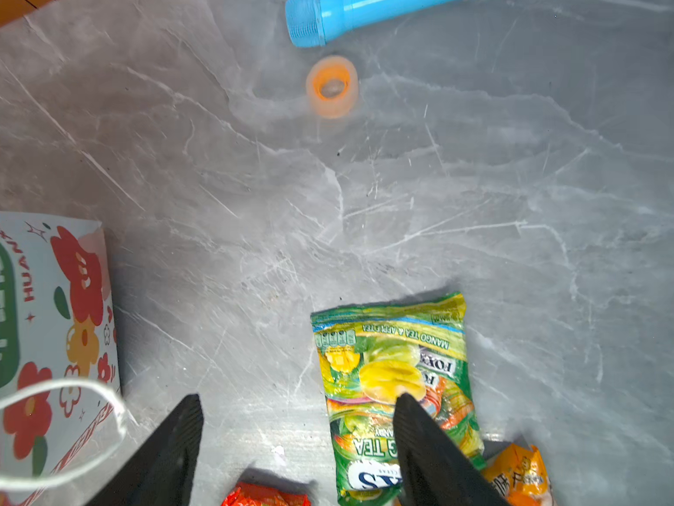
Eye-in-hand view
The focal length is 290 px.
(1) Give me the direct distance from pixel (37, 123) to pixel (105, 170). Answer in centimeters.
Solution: 15.1 centimeters
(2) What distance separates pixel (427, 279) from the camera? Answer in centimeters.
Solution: 28.3 centimeters
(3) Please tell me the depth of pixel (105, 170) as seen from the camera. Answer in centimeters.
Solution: 33.5 centimeters
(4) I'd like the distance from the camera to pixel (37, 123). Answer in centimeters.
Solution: 35.6 centimeters
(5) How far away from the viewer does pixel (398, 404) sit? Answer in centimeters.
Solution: 9.7 centimeters
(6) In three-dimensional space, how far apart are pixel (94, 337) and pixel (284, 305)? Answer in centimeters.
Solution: 18.6 centimeters
